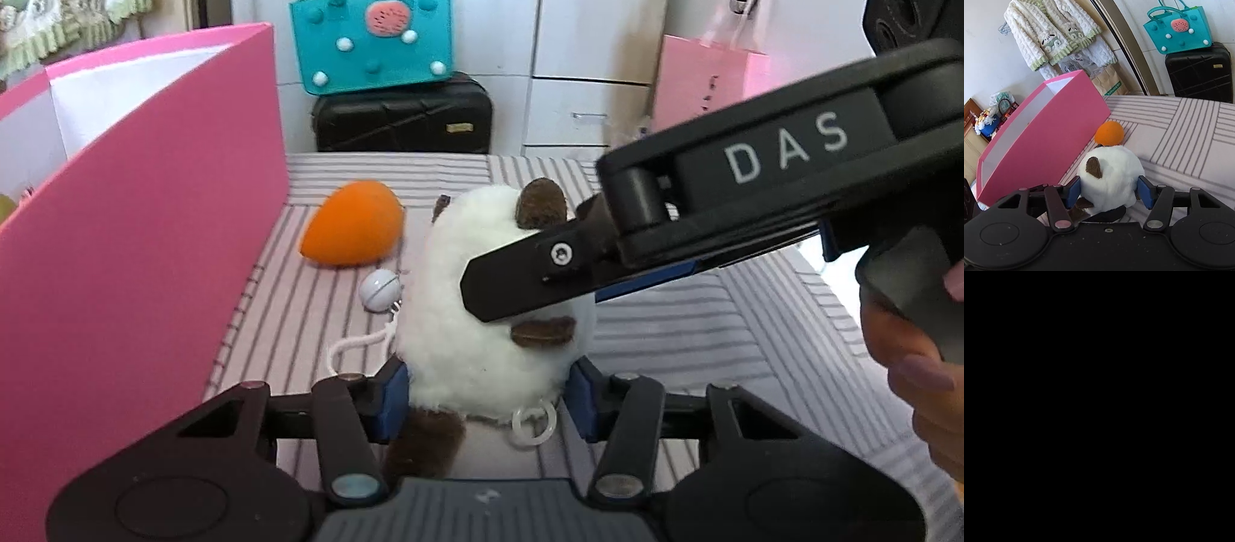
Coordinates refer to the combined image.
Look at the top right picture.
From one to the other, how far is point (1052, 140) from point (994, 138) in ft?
0.734

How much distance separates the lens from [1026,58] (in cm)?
84.4

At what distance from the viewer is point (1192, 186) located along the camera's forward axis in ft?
0.480

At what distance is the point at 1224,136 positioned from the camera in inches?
6.18

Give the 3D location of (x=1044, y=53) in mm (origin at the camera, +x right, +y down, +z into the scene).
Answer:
(-359, -532, 871)

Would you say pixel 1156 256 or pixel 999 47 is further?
pixel 999 47

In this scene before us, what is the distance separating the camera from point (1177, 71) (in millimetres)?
678

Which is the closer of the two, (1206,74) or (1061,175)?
(1061,175)

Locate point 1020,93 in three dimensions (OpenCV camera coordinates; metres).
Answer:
(-0.806, -0.433, 1.405)

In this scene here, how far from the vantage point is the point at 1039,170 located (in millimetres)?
241

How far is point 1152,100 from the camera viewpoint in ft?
0.930

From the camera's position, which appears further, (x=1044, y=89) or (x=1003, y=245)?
(x=1044, y=89)

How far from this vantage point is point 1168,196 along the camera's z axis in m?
0.077

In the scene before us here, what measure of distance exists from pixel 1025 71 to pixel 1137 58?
3.604 ft

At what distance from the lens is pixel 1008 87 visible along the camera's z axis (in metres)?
1.309

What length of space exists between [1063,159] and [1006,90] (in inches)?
56.54

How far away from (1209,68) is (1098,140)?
682mm
